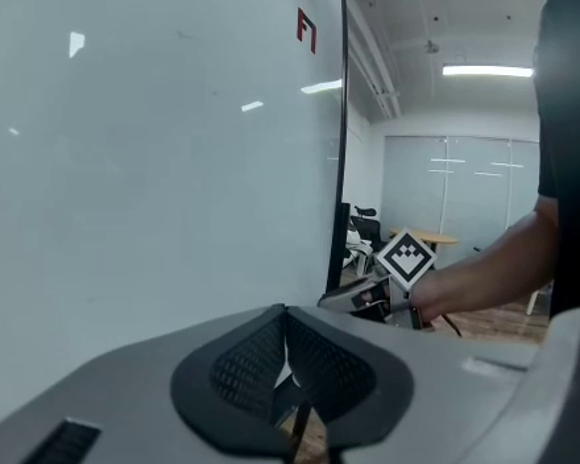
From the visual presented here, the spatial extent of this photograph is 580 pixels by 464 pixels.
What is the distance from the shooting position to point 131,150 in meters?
0.091

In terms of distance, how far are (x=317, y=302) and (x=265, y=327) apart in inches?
11.13

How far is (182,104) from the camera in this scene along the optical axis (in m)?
0.109

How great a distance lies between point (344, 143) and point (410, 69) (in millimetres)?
3661

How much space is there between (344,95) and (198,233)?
35.2 cm

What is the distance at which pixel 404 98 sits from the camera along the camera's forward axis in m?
2.760

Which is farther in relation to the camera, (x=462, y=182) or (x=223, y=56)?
(x=462, y=182)

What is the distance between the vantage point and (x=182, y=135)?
115 millimetres

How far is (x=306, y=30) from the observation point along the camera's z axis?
0.194 metres

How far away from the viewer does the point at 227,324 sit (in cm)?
8.7

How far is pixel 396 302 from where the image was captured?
26.9cm

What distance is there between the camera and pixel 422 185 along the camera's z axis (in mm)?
2906

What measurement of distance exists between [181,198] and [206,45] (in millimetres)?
122

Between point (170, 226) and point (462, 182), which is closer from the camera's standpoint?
point (170, 226)

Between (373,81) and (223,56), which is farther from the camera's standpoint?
(373,81)

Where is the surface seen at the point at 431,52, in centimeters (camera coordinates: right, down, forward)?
(156.2, -185.3, 136.6)

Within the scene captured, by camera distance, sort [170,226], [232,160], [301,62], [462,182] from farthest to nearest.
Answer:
1. [462,182]
2. [301,62]
3. [232,160]
4. [170,226]

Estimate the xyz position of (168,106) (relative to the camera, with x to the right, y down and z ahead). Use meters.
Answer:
(-0.080, -0.081, 0.101)

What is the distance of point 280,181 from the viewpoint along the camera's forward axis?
21.3 centimetres

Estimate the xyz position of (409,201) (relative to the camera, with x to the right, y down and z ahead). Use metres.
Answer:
(2.012, -0.484, 3.064)

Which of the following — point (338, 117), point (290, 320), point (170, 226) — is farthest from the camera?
point (338, 117)

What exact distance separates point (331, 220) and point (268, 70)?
253 millimetres

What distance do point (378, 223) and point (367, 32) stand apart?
7.339 feet
